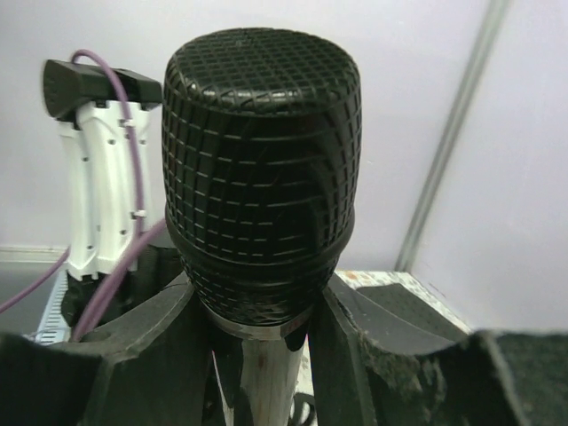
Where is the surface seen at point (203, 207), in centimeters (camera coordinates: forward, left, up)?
(7.0, 1.5, 0.1)

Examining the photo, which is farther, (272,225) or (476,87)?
(476,87)

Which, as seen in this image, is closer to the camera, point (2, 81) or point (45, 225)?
point (2, 81)

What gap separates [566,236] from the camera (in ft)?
2.340

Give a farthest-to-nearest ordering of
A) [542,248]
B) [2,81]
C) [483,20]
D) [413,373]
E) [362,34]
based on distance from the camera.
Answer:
[483,20] → [362,34] → [542,248] → [2,81] → [413,373]

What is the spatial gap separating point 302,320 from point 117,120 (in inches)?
13.81

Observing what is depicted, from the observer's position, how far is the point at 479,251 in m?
0.877

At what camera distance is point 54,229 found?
0.763m

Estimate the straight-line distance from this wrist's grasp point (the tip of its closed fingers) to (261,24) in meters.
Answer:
0.701

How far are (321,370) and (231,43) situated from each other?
8.1cm

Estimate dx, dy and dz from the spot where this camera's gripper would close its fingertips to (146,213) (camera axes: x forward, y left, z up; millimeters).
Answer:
(255, 138, 19)

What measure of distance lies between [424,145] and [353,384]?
982mm

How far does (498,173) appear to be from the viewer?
2.792ft

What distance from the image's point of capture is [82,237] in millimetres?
451

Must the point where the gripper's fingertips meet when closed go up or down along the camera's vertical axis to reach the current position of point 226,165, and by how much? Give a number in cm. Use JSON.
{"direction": "up", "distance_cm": 2.8}

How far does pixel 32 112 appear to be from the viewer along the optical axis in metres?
0.669

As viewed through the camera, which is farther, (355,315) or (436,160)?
(436,160)

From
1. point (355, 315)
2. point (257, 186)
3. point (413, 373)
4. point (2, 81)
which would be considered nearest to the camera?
point (413, 373)

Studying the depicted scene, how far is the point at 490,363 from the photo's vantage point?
0.033m

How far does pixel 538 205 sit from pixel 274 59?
853 millimetres

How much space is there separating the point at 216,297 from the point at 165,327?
13mm

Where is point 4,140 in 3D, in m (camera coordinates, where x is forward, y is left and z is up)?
(0.672, 0.515, 0.133)

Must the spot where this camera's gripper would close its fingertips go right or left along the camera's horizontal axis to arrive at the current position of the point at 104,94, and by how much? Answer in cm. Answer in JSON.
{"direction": "left", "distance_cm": 16.9}

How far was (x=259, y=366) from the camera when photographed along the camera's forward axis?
0.107 metres

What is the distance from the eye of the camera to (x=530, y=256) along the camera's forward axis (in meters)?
0.770

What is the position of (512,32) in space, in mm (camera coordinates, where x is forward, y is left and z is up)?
(845, -486, 385)

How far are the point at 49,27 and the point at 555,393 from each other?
0.802 metres
